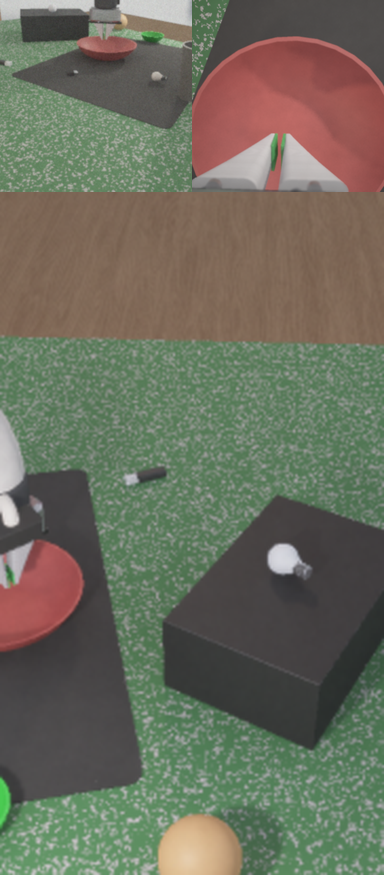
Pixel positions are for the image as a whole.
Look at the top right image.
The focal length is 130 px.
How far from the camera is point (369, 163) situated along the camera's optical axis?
0.118 m

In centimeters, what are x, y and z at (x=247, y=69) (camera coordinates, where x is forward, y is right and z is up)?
(11.3, -3.6, 2.3)

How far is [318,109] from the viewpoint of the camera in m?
0.137

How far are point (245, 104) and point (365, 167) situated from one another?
0.134 meters

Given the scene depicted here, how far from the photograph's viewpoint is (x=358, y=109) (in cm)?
12.0

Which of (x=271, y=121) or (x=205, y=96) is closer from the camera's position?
(x=205, y=96)

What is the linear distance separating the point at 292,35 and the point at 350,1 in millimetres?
67

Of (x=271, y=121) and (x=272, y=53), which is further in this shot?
(x=271, y=121)

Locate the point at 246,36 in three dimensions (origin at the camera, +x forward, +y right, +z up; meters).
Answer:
(0.134, -0.043, 0.063)

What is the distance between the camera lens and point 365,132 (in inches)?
4.75

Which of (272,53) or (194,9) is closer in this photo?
(272,53)

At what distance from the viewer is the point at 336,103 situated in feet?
0.429

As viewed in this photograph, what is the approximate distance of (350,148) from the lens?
0.431 ft

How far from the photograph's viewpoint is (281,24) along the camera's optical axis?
5.14 inches

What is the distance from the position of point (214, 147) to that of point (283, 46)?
0.377 ft

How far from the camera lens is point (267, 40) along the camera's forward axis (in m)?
0.094

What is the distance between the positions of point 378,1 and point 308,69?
100 millimetres
